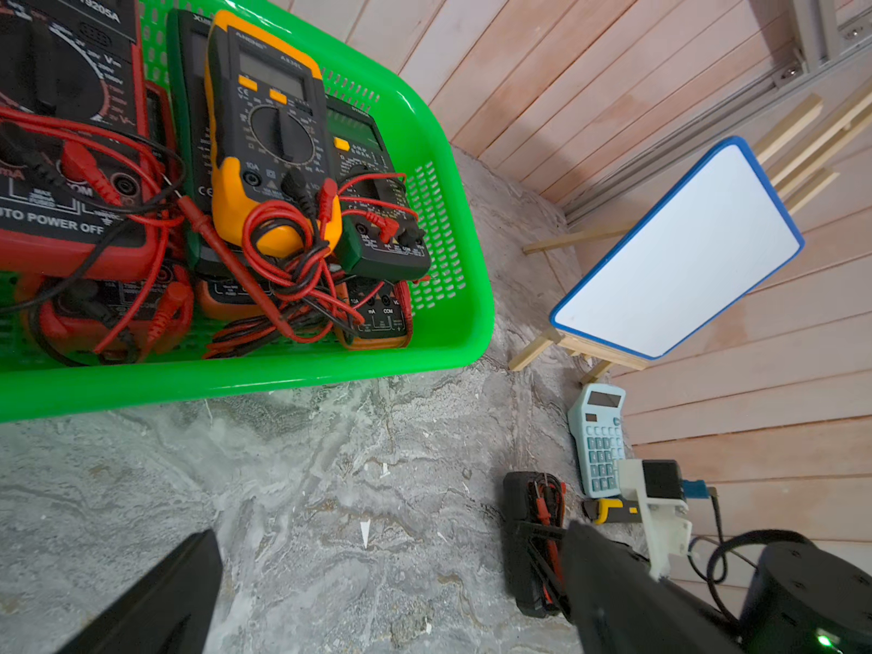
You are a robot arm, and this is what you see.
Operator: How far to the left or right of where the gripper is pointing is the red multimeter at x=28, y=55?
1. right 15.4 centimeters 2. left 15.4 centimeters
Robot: 2
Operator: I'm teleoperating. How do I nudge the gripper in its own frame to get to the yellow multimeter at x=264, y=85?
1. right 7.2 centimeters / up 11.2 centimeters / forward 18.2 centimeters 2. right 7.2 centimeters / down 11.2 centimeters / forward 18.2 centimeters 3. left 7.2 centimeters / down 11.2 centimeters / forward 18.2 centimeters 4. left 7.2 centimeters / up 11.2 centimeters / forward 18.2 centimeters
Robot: 4
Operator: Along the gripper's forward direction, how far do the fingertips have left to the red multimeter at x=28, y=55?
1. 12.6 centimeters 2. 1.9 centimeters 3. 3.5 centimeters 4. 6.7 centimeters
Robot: 1
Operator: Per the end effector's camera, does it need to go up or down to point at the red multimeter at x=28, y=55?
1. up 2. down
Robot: 1
